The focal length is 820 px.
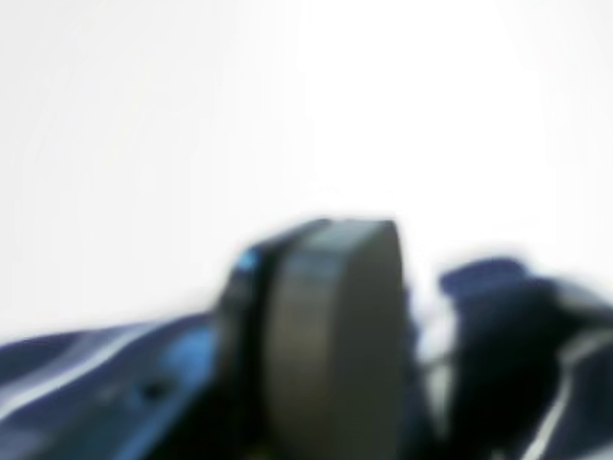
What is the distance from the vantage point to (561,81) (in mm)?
280

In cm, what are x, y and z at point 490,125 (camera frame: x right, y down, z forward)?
(6.2, -3.6, 27.8)

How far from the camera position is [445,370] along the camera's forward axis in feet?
0.589

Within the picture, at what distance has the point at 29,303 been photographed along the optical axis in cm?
30.0

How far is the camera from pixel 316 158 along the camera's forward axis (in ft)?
0.972

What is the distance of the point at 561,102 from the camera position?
0.274 metres

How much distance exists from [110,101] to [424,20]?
12.4 centimetres

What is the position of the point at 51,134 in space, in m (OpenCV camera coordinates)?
(-0.090, -0.034, 0.352)

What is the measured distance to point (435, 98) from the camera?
29.5 centimetres

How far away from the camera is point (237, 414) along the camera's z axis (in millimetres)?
87

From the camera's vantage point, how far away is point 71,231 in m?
0.315

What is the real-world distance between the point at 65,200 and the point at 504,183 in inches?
6.18

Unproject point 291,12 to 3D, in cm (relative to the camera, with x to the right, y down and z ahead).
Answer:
(-0.3, -8.5, 35.1)

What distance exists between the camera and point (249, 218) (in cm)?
28.9

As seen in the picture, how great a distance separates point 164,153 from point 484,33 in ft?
0.404
